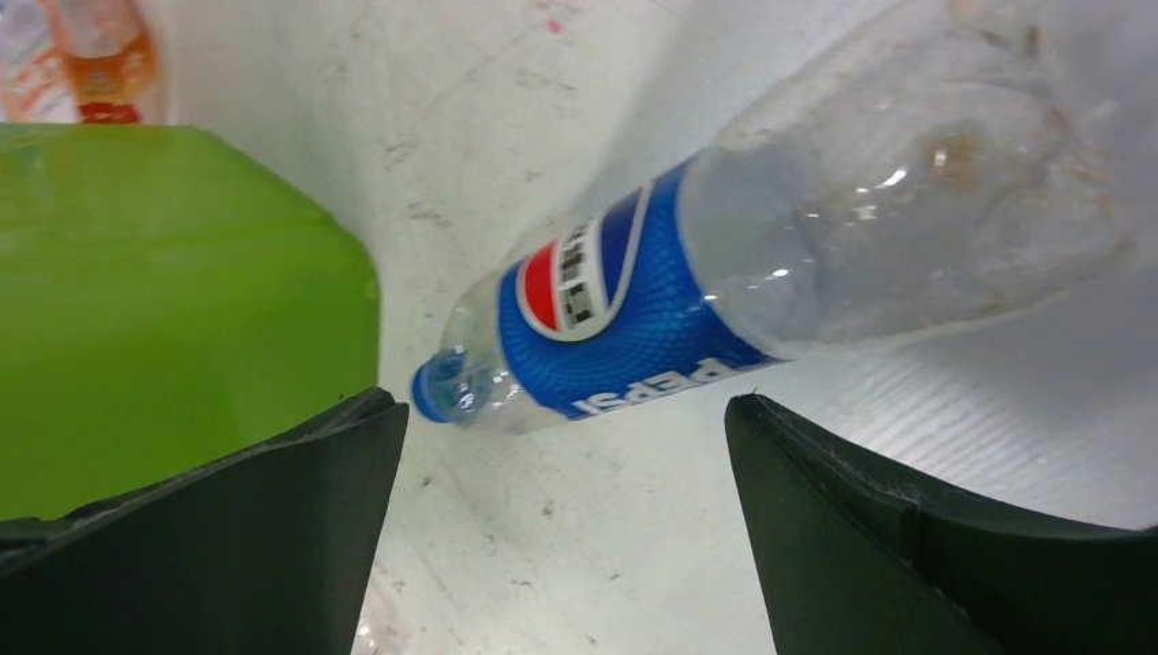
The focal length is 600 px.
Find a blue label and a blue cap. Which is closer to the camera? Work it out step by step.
Blue label: at (616, 340), depth ≈ 14.9 cm
Blue cap: at (419, 389), depth ≈ 25.0 cm
Compare the depths: 14.9 < 25.0
Answer: blue label
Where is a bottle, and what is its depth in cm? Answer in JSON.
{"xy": [895, 208], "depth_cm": 13.8}
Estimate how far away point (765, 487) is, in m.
0.121
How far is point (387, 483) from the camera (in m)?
0.138
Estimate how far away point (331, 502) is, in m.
0.105
